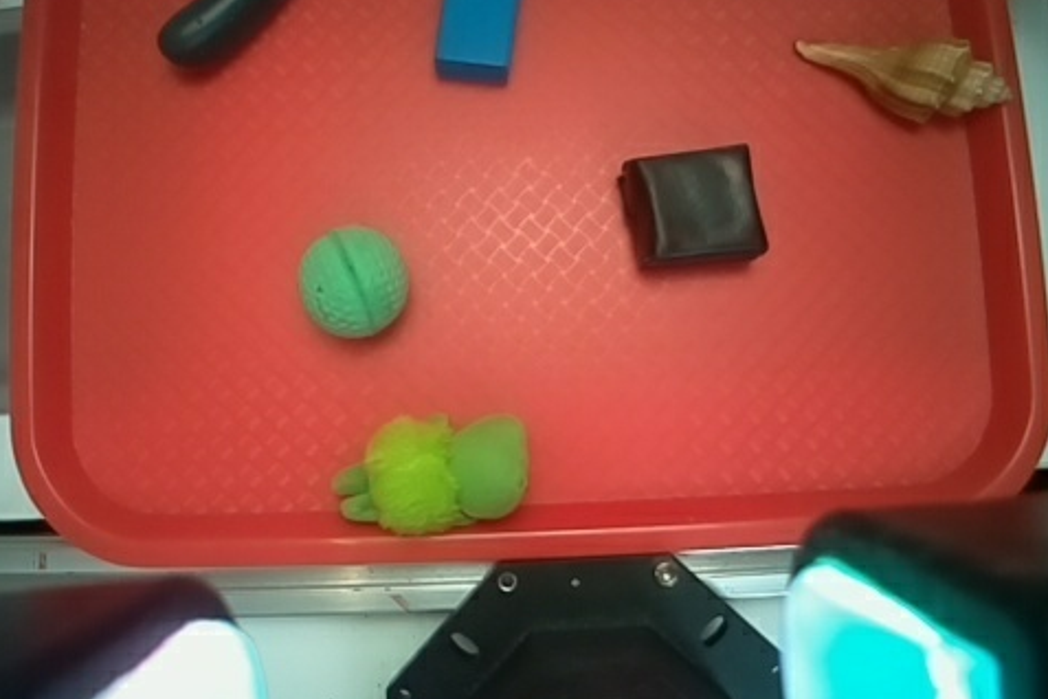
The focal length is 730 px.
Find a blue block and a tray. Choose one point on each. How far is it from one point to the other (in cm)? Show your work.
Blue block: at (482, 5), depth ≈ 28.1 cm
Tray: at (526, 423), depth ≈ 28.6 cm
Offset across the image ≈ 16.5 cm
Depth offset = 28.6 - 28.1 = 0.5 cm
Straight-line distance = sqrt(offset across the image^2 + depth offset^2) = sqrt(16.5^2 + 0.5^2) = 16.5 cm
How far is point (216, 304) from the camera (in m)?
0.286
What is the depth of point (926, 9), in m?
0.303
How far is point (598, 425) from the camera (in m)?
0.287
